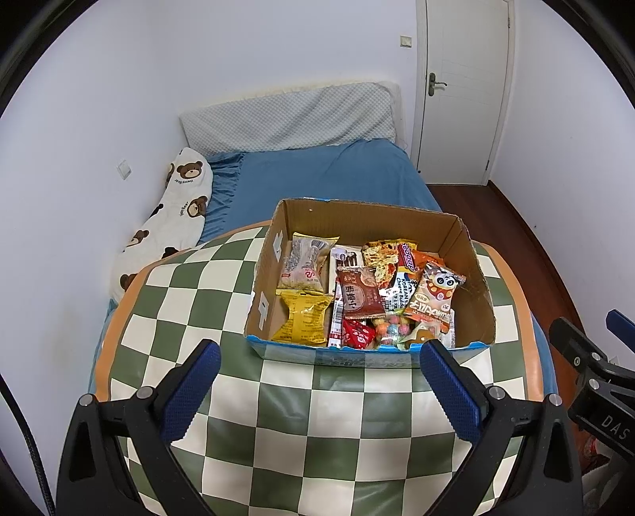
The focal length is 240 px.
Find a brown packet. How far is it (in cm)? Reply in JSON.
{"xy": [359, 293], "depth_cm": 40.8}
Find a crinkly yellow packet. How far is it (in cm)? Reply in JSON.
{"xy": [303, 320], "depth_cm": 38.6}
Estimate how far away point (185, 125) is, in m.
1.582
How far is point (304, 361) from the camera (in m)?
0.355
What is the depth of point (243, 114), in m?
1.688
